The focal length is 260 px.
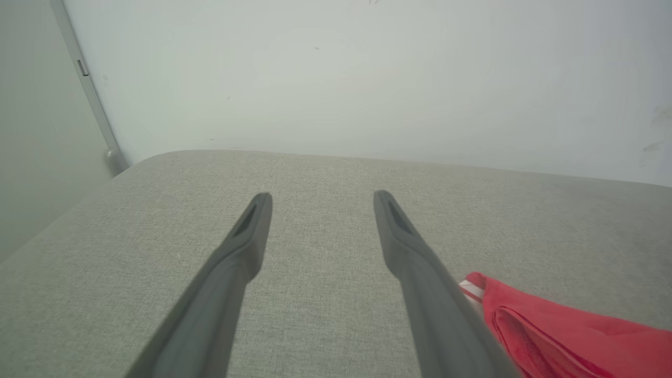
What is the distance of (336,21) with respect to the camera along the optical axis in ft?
1.686

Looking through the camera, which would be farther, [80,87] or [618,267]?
[80,87]

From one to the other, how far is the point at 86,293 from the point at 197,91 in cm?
51.9

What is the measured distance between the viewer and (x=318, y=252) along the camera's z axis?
0.262 meters

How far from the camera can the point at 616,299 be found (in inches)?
8.96

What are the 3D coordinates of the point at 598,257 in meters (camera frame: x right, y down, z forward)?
(0.293, 0.086, 0.272)

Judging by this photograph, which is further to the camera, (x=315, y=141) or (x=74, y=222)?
(x=315, y=141)

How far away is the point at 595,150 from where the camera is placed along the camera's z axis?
0.621m

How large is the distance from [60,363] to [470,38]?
2.355ft

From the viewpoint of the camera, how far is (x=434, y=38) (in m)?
0.518

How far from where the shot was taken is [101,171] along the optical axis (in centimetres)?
66.8

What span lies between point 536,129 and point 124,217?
809 millimetres

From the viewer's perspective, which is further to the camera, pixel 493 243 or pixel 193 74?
pixel 193 74

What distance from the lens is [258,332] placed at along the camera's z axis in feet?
0.639

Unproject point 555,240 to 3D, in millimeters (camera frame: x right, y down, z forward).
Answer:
(259, 71, 293)

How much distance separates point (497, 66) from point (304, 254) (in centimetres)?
56.5

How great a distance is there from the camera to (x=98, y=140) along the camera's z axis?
651mm
